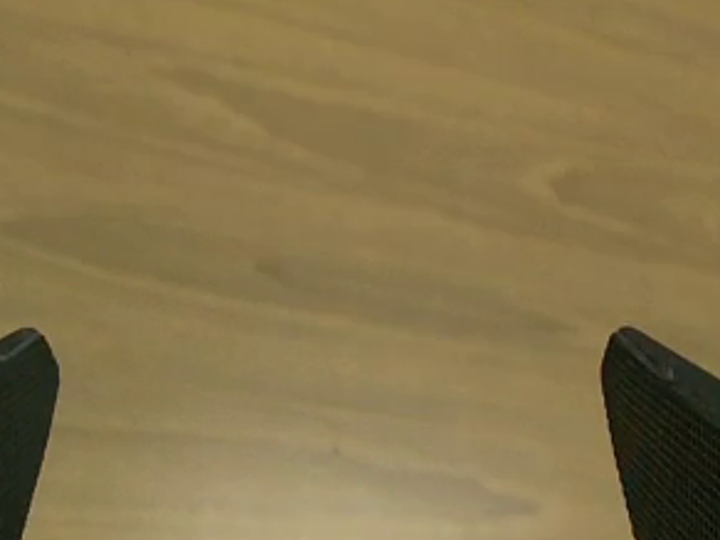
The surface at (583, 102) to the surface at (482, 496), how far? Answer in mm. Answer: 209 millimetres
I'm trying to figure out how much farther back the surface at (583, 102) is than the surface at (122, 501). Any idea? Answer in mm. Answer: 157 millimetres
Which would the camera see as farther away: the surface at (75, 94) or the surface at (588, 358)? Answer: The surface at (588, 358)
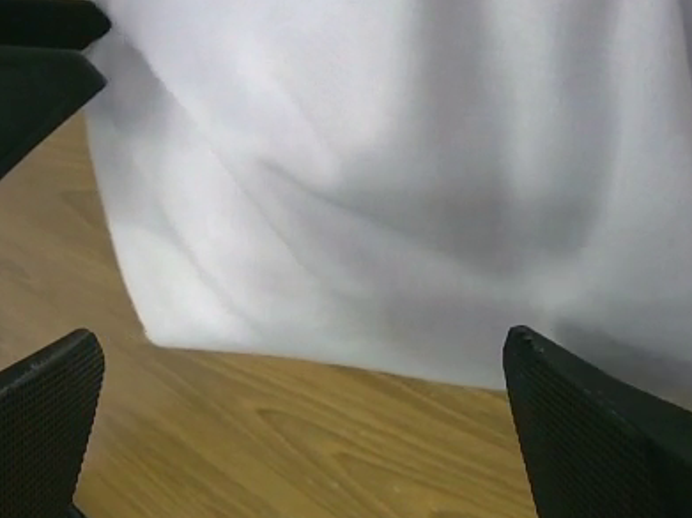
The surface at (533, 405) to the surface at (570, 494), how far? Answer in mm. Answer: 21 millimetres
I'm trying to figure out how much farther back the surface at (161, 32) is than the surface at (498, 335). Any idea? Answer in mm. Answer: 44 millimetres
Which would the camera see as farther away: the surface at (570, 494) or the surface at (22, 264)? Answer: The surface at (22, 264)
